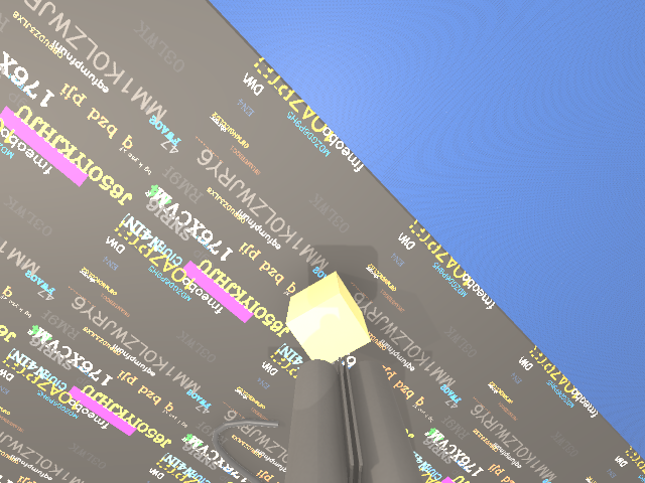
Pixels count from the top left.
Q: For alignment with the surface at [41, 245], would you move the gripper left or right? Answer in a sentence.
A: I'm going with left.
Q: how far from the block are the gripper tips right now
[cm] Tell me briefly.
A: Roughly 11.7 cm.
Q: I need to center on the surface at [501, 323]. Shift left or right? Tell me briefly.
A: Confirmed: right.
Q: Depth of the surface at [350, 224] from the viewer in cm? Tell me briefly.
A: Roughly 24.7 cm.
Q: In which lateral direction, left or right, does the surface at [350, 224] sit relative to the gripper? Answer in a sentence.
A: Pretty sure it's right.
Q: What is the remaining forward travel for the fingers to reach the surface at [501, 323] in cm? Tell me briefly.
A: 15.9 cm.
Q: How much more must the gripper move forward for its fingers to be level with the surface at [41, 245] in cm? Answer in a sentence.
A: That'd be 15.3 cm.
